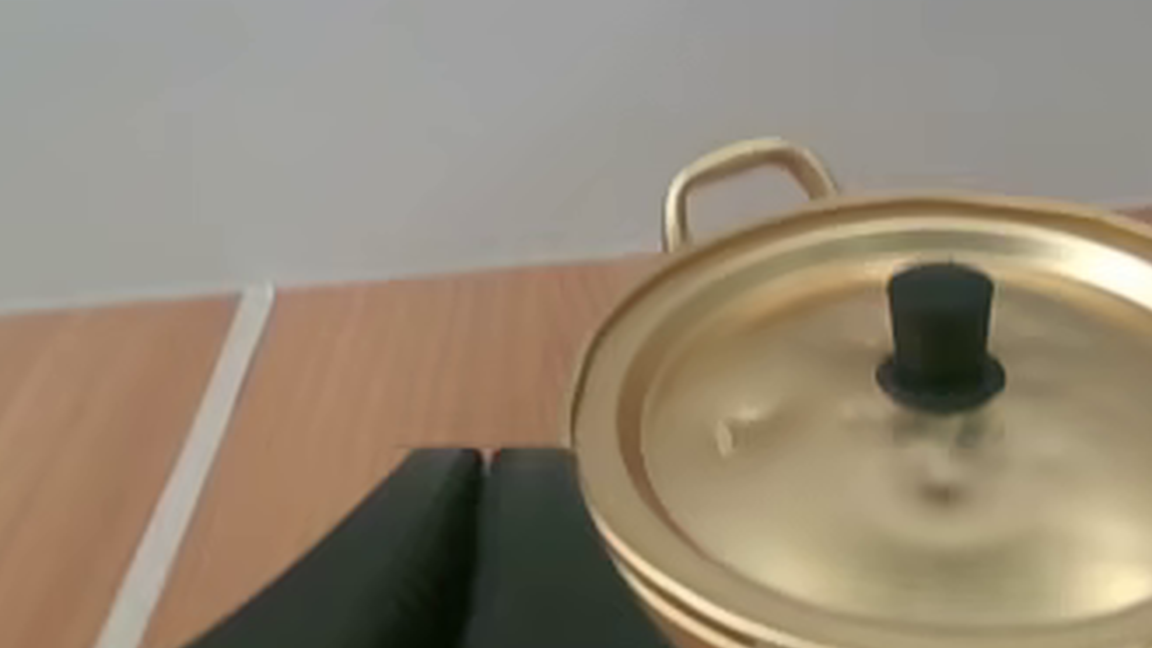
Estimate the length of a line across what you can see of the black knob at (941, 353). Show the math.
Real size ≈ 3.1 cm
Endpoints: (941, 264), (941, 411)
Size in pixels = 411 - 264 = 147 px
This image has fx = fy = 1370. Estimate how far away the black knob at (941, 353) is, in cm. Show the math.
Distance from the camera = focal length · real size / size in pixels = 1370 · 3.1 / 147 = 28.9 cm
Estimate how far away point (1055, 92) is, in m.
0.492
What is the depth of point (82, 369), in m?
0.485
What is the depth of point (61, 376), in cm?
48.4
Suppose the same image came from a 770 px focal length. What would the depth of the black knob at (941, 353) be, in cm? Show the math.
Distance from the camera = focal length · real size / size in pixels = 770 · 3.1 / 147 = 16.2 cm
